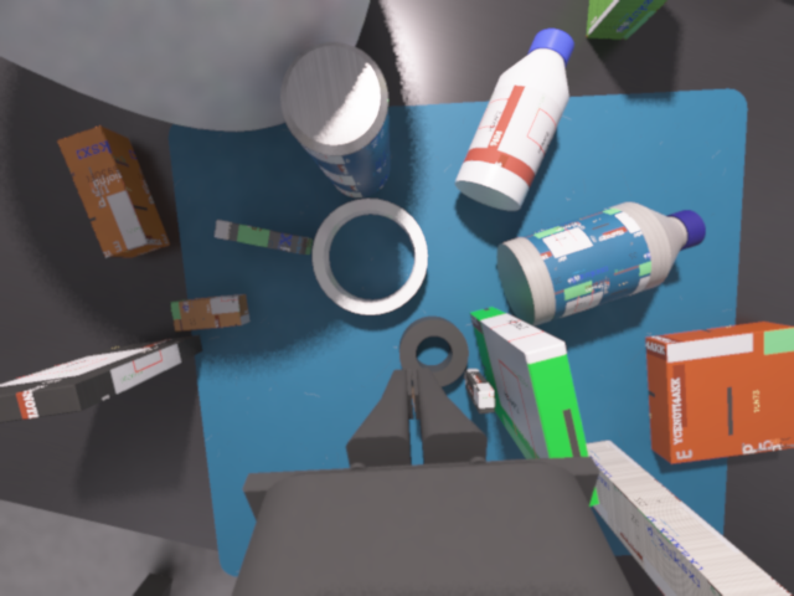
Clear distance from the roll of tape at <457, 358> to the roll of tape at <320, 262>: 22 mm
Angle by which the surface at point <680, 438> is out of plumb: 90°
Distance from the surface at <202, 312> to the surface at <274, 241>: 90 mm
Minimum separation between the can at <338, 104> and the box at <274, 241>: 47 mm
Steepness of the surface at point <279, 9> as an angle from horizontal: 89°
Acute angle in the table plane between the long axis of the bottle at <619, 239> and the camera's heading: 76°
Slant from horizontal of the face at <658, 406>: 90°
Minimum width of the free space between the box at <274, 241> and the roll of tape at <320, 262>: 7 mm
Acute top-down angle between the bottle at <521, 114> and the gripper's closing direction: 63°
